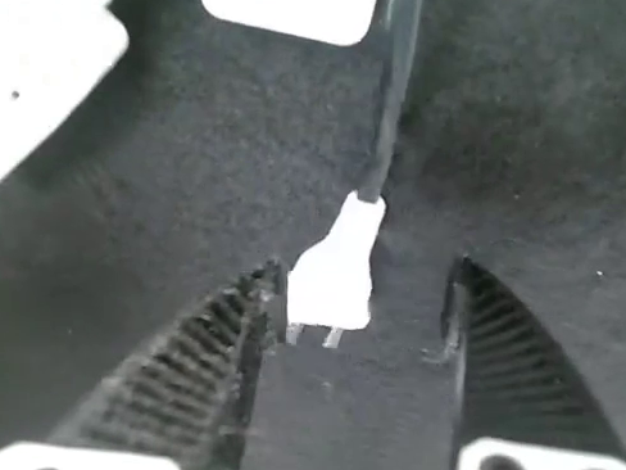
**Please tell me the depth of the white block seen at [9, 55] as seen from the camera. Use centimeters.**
11.4 cm

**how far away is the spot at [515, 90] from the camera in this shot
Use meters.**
0.122 m

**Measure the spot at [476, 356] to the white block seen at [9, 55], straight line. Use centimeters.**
10.4 cm

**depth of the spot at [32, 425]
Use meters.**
0.219 m

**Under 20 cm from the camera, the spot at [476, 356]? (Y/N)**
Y

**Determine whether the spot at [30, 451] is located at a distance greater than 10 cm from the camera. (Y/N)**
N

